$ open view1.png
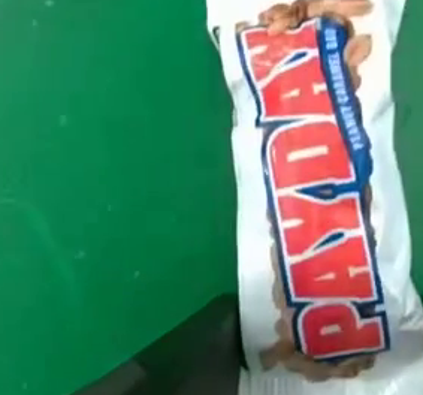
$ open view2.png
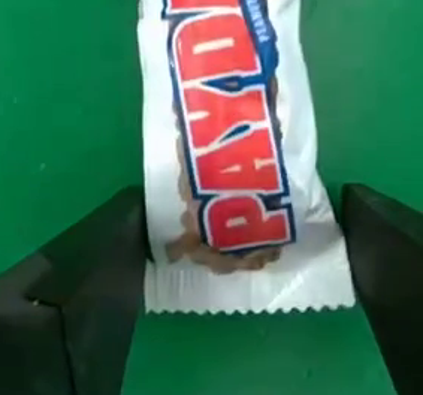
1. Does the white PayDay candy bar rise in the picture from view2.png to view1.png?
no
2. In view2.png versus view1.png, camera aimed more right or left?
right
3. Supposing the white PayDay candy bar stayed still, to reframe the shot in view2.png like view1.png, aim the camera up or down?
up
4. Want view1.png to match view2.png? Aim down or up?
down
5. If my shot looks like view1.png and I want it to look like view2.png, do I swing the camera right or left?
right
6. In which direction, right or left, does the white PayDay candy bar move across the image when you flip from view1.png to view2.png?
left
